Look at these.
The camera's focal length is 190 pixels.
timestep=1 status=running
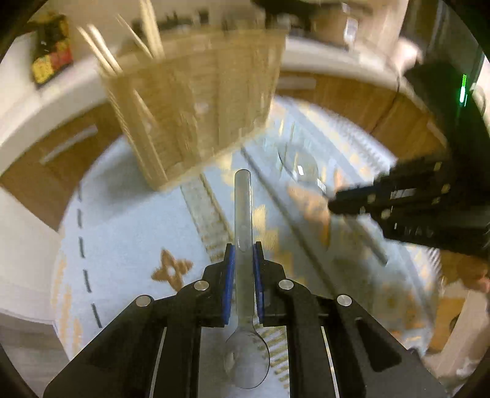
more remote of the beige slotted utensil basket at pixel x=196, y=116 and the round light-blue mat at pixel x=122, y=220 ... round light-blue mat
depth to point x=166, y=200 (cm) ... 19
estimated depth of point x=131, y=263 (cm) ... 16
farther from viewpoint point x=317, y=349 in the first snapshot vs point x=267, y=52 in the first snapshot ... point x=267, y=52 in the first snapshot
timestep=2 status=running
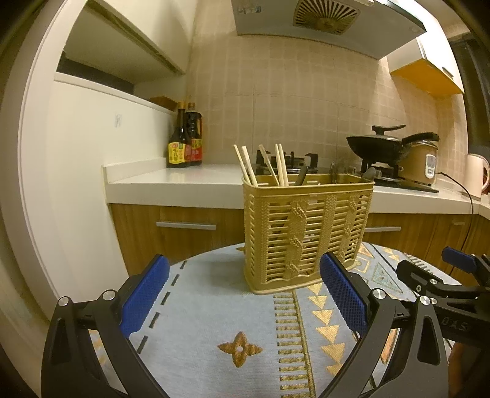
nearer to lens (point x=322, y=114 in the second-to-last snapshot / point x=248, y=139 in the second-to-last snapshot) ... point x=248, y=139 in the second-to-last snapshot
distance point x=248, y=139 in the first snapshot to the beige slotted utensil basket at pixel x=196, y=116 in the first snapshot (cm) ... 10
